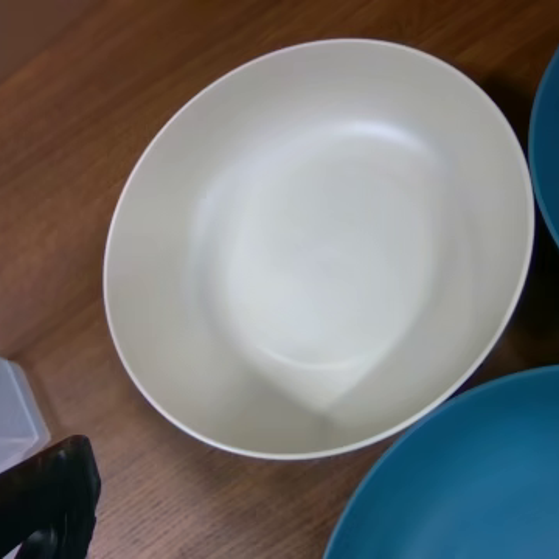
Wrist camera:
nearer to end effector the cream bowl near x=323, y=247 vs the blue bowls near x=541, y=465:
blue bowls
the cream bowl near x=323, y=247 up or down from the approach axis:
down
